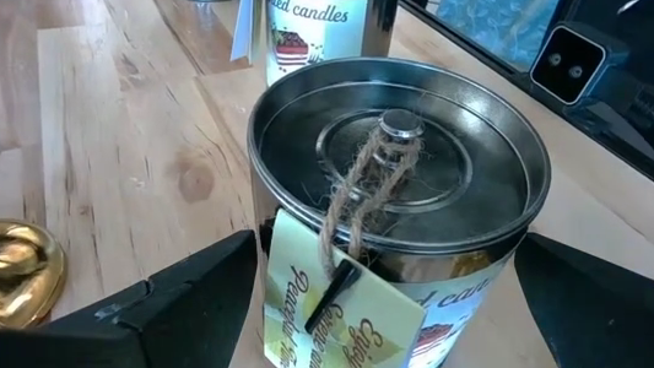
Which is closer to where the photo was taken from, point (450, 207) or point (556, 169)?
point (450, 207)
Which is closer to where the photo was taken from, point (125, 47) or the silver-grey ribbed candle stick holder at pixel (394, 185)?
the silver-grey ribbed candle stick holder at pixel (394, 185)
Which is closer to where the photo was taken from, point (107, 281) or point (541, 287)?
point (541, 287)
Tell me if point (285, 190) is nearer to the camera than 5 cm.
no
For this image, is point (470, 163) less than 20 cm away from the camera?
yes
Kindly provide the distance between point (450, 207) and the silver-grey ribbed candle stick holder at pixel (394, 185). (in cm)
about 1.4 cm
